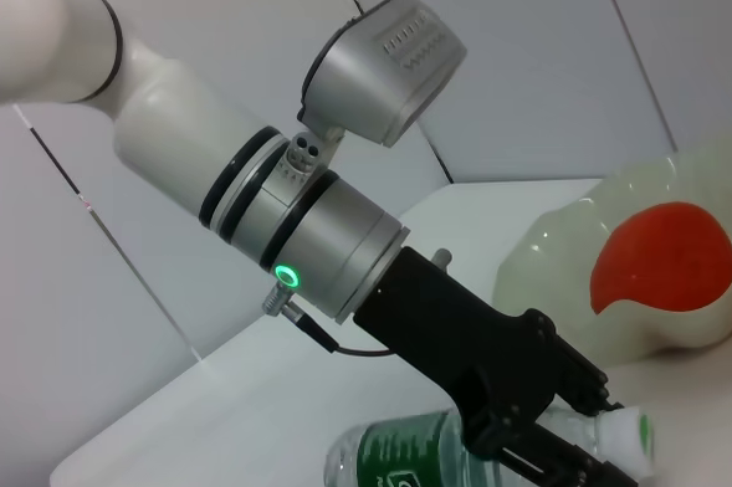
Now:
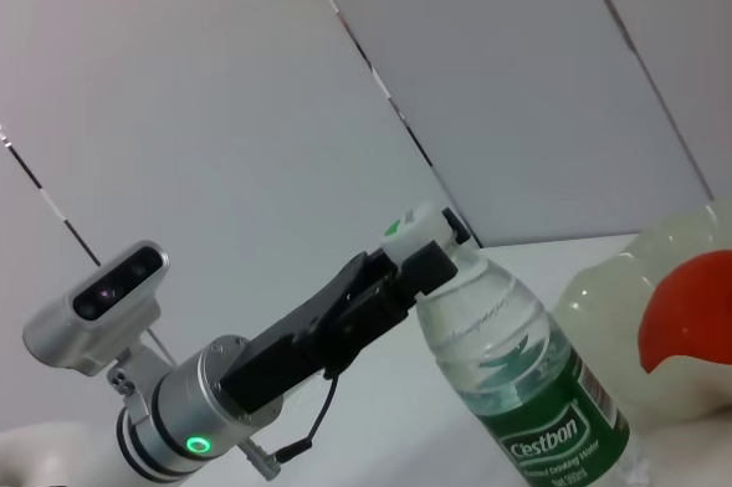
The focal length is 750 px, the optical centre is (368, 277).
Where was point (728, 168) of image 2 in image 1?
[693, 120]
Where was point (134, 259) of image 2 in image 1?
moved
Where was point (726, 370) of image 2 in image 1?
[668, 316]
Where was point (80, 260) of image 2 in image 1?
[46, 173]
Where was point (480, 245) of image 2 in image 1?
[450, 180]
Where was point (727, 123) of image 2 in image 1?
[695, 76]
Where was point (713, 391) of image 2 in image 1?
[655, 335]
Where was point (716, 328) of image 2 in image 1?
[663, 276]
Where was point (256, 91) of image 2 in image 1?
[232, 9]
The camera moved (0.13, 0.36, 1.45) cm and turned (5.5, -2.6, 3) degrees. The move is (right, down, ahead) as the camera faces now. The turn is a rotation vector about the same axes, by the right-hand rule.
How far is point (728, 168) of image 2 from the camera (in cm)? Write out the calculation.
Match in image 1: (693, 120)
Lens distortion: small
Corrected for the turn = (693, 120) rotated by (-5.5, 2.6, -3) degrees = (722, 174)
Disparity in x = 722 - 728 = -6 px, too small to triangulate
Depth: about 59.0 cm
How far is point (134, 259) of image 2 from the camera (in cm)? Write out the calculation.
Match in image 1: it moved, so can't triangulate
Depth: about 42.2 cm
